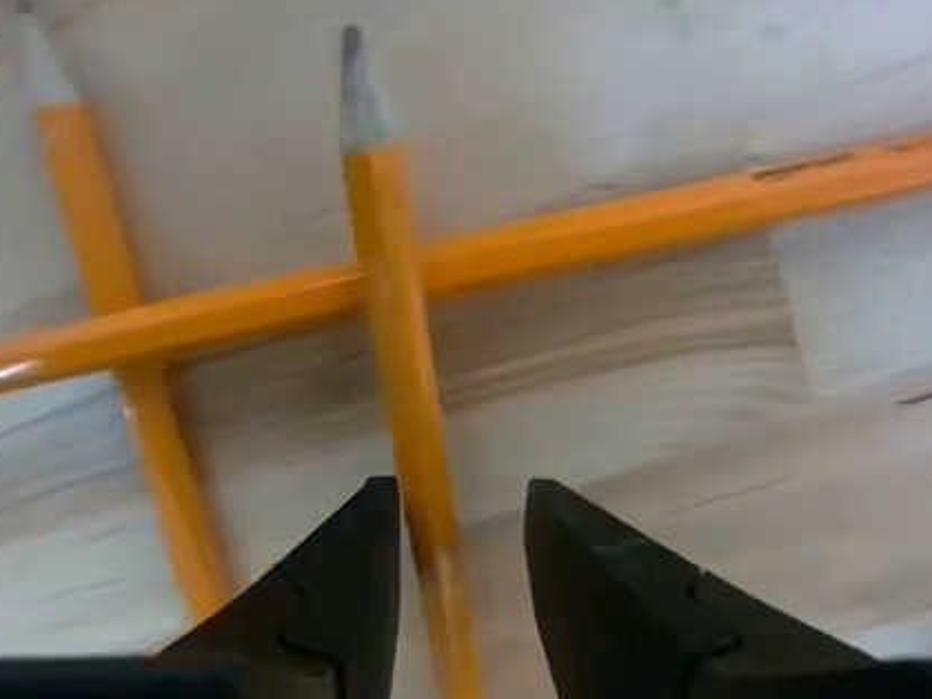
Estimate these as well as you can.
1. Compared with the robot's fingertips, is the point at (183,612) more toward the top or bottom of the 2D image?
Bottom
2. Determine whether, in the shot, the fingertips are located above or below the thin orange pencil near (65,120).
Below
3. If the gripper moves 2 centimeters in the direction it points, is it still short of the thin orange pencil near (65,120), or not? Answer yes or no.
No
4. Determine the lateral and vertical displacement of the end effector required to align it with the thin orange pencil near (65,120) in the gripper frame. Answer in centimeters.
5.6 centimeters left / 5.6 centimeters up
